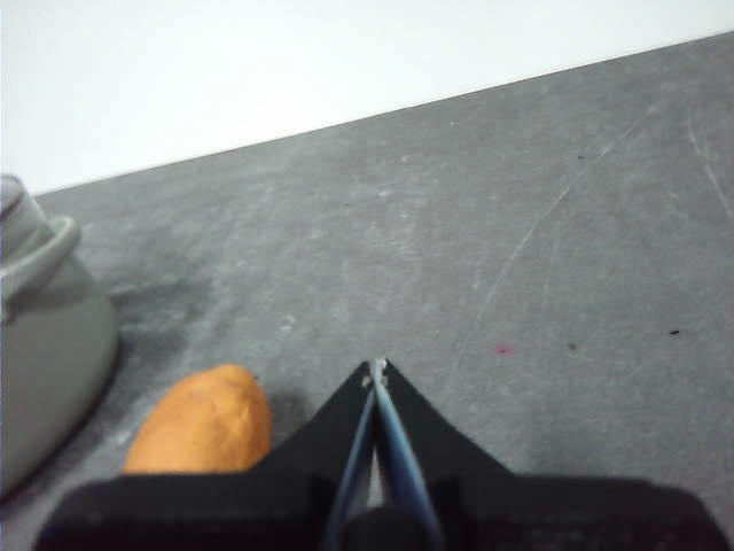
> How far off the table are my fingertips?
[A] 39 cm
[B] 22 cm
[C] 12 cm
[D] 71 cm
[C] 12 cm
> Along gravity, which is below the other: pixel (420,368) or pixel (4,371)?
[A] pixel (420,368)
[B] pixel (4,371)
[A] pixel (420,368)
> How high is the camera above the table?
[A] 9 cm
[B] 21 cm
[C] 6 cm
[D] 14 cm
[B] 21 cm
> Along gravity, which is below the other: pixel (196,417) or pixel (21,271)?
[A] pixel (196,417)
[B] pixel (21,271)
[A] pixel (196,417)
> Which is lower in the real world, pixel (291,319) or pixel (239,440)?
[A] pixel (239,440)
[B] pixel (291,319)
[B] pixel (291,319)
